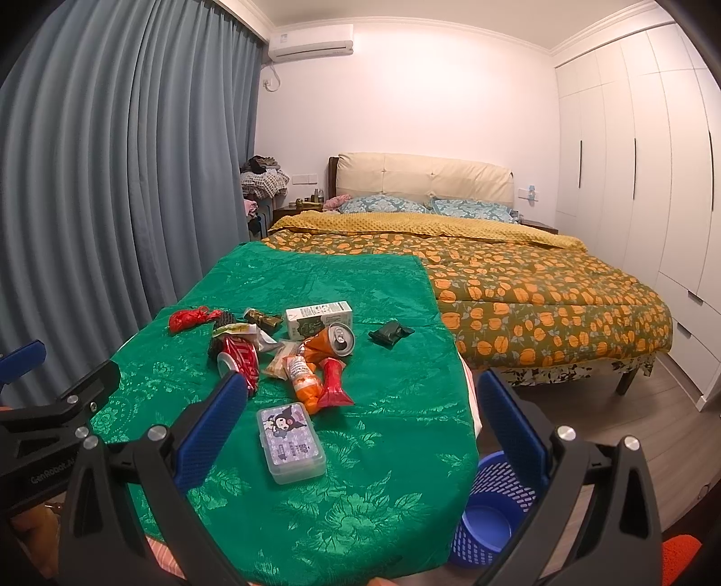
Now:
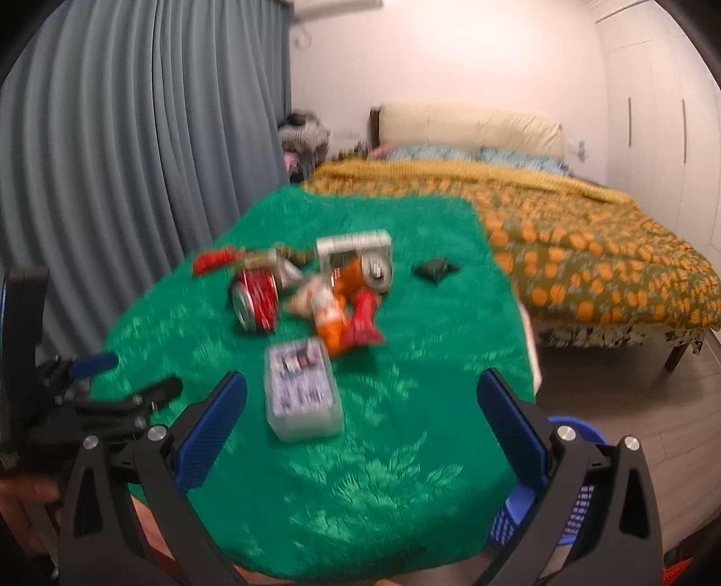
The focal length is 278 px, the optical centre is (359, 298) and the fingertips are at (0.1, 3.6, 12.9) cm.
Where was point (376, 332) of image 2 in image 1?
[345, 395]
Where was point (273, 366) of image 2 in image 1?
[266, 426]
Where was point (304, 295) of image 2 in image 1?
[280, 360]
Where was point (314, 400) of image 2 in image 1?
[304, 451]
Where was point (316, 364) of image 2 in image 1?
[301, 424]
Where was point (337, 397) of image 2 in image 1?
[320, 448]
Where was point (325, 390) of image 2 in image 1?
[311, 443]
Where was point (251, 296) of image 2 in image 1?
[235, 361]
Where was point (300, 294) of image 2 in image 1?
[276, 359]
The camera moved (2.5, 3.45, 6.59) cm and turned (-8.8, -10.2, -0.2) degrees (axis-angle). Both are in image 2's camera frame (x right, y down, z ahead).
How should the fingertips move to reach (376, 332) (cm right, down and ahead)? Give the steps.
In image 1: (345, 395)
Lens distortion: too large to triangulate
Estimated depth ≈ 26.2 cm
Right of the camera = (x - centre x) * depth / focal length = (376 - 359) * 26.2 / 278 = 1.6 cm
Down from the camera = (y - centre y) * depth / focal length = (332 - 298) * 26.2 / 278 = 3.2 cm
Offset = (right, down, depth) - fingertips = (1.6, 3.2, 26.2) - (0.1, 3.6, 12.9) = (1.5, -0.4, 13.3) cm
Would closing now pinch that exact spot? no
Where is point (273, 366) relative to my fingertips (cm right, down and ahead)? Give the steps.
In image 1: (266, 426)
Lens distortion: too large to triangulate
Estimated depth ≈ 23.8 cm
Right of the camera ≈ -7.8 cm
Down from the camera ≈ 6.1 cm
Offset = (right, down, depth) - fingertips = (-7.8, 6.1, 23.8) - (0.1, 3.6, 12.9) = (-7.9, 2.5, 10.9) cm
Would closing now pinch that exact spot? no
